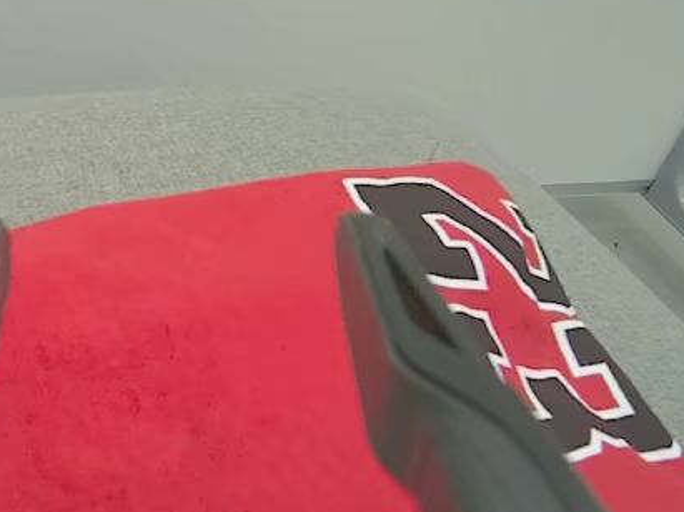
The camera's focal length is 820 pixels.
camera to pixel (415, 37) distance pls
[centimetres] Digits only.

76.7

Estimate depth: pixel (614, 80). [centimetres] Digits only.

91.0

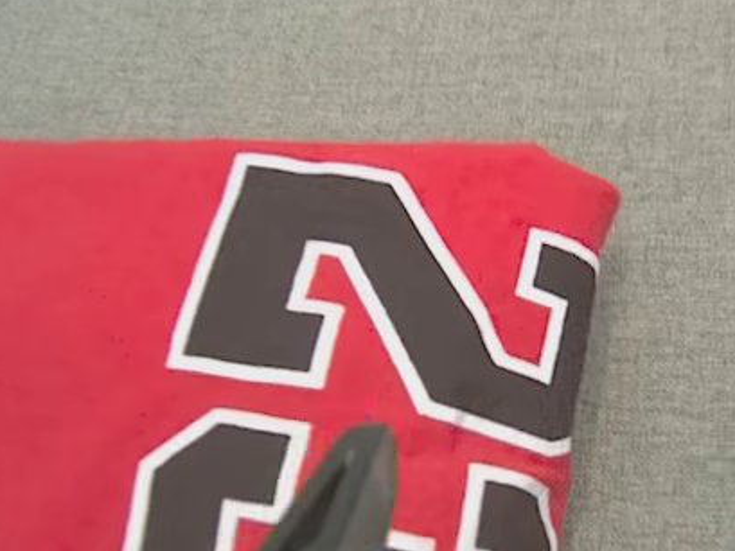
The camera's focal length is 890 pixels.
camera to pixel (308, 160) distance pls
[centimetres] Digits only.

17.8

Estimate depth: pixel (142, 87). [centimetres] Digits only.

26.0

